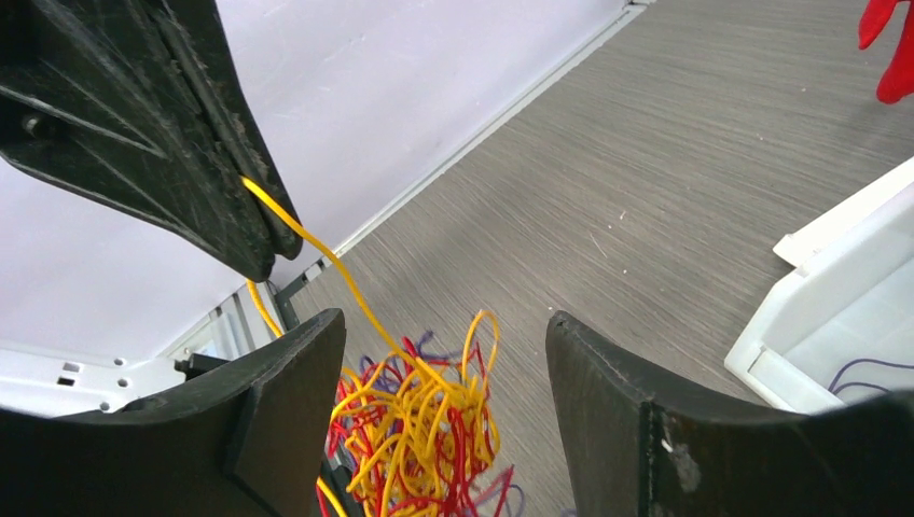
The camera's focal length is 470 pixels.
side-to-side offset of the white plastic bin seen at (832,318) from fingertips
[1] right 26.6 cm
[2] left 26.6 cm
[1]
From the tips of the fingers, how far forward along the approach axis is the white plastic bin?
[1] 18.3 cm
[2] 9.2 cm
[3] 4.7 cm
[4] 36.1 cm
[2]
